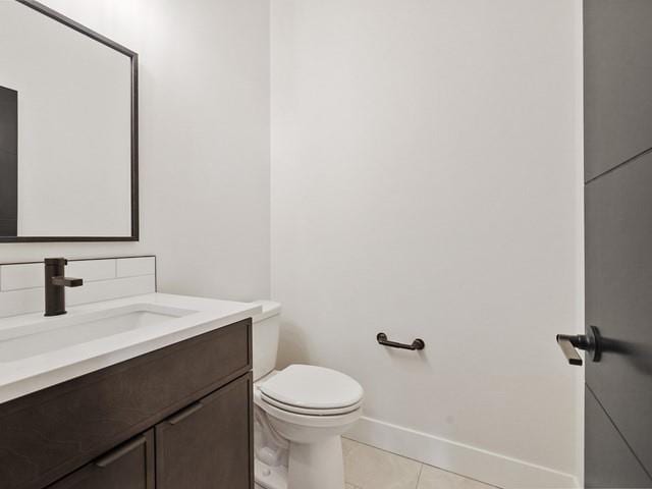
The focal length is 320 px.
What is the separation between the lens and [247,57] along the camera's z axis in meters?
1.77

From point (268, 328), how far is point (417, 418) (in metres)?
0.86

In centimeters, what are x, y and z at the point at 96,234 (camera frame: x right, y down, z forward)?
(-79, -3, 109)

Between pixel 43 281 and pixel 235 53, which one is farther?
pixel 235 53

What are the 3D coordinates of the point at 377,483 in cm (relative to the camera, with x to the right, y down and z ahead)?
(23, 106, 142)

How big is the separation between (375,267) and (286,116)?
104cm

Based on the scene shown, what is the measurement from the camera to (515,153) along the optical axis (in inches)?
53.6

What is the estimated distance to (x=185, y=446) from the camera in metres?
0.76

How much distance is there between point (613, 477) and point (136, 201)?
1469 mm

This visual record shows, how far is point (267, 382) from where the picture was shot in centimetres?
135

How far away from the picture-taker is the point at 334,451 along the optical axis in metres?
1.27

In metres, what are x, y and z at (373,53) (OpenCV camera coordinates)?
(0.24, -0.98, 1.64)

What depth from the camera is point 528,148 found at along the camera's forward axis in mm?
1340

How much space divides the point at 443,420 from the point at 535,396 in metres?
0.42

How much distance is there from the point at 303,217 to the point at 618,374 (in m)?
1.53

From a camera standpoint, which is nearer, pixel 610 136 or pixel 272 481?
pixel 610 136

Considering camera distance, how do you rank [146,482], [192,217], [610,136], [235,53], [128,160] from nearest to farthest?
1. [610,136]
2. [146,482]
3. [128,160]
4. [192,217]
5. [235,53]

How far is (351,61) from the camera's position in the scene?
170 cm

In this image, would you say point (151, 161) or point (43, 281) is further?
point (151, 161)

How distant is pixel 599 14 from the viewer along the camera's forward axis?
24.2 inches

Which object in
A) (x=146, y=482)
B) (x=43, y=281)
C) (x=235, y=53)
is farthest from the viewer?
(x=235, y=53)

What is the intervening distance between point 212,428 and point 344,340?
39.5 inches

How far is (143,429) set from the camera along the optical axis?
0.66 metres
